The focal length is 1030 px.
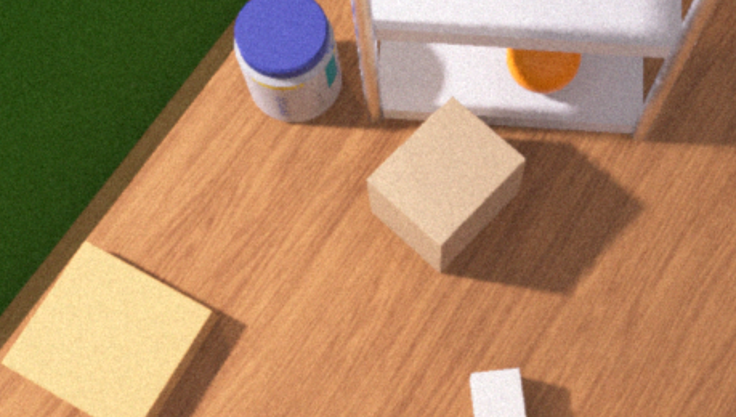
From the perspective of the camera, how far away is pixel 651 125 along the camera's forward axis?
0.824 meters

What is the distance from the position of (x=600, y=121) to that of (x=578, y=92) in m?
0.032

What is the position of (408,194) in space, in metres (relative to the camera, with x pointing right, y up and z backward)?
(0.030, 0.010, -0.766)

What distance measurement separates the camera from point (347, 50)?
893 millimetres

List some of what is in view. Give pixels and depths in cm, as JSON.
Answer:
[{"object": "jar", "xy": [287, 55], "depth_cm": 78.9}, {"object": "box", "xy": [446, 183], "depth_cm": 76.7}]

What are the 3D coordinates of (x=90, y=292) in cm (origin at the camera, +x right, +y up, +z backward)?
(-21.3, -6.5, -81.2)

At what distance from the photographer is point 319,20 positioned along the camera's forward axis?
0.797m

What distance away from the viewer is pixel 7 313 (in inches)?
62.44

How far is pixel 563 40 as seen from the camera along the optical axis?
0.714m

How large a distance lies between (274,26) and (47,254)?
3.059 ft

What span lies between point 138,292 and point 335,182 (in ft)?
0.589

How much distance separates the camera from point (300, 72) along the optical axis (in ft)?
2.604

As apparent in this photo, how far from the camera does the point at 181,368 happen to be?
0.801m

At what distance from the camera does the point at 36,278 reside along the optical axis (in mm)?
1601
